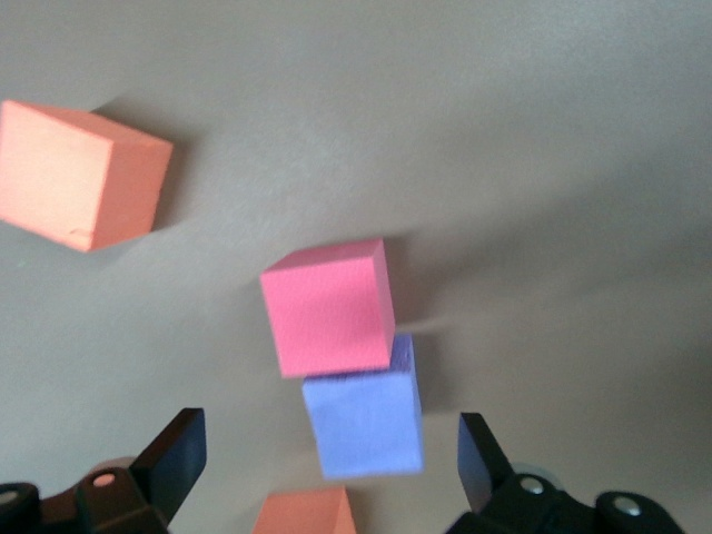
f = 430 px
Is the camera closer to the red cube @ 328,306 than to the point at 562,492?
No.

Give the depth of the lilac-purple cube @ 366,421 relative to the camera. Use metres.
0.240 metres.

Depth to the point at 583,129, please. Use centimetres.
24.4 centimetres.

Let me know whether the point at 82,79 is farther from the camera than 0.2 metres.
Yes.

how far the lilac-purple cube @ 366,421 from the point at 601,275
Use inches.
6.6 inches.

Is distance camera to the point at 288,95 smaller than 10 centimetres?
No.

